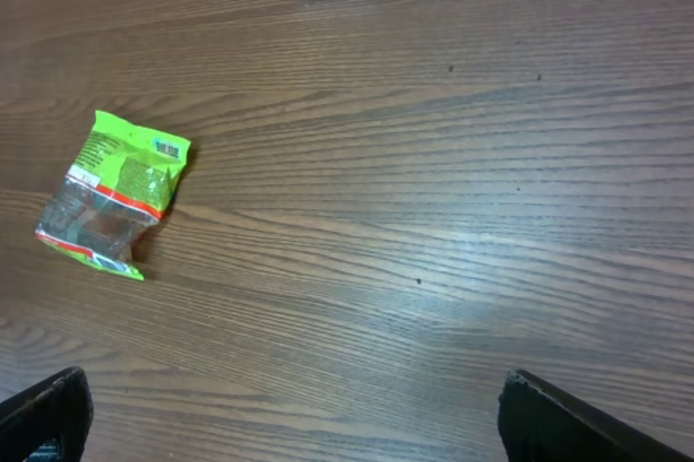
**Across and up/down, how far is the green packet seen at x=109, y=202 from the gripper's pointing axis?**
7.4 inches to the left and 3.1 inches down

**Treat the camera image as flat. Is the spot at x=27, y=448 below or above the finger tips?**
below

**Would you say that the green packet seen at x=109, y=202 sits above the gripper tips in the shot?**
yes

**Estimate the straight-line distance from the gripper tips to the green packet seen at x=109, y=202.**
15.5 inches

